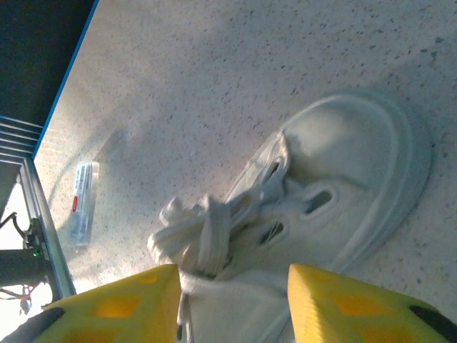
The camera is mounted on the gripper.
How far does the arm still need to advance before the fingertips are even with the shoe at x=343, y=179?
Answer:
0.060 meters.
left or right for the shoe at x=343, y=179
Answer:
Right.
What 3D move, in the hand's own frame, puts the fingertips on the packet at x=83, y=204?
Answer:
Left by 0.218 meters, down by 0.148 meters, forward by 0.278 meters.
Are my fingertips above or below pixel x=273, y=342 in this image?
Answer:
Above.
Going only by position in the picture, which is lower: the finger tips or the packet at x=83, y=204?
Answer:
The finger tips.
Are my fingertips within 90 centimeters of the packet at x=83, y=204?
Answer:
Yes.
